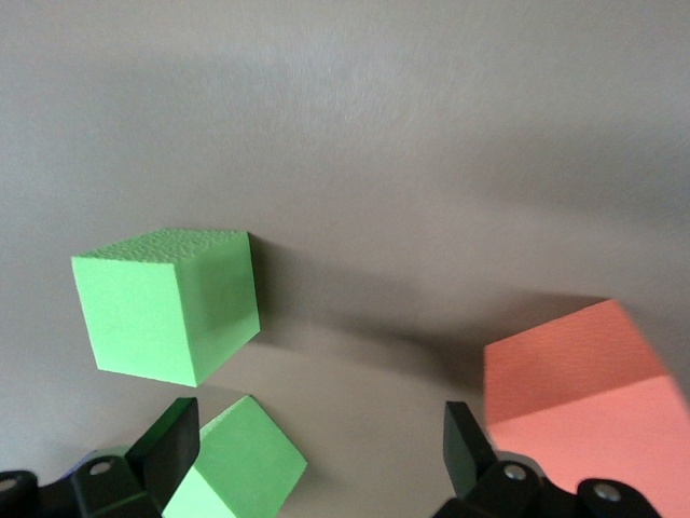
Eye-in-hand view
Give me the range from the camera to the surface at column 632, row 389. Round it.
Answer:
13 cm.
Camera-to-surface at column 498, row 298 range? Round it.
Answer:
20 cm.
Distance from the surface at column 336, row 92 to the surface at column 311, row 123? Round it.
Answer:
2 cm.
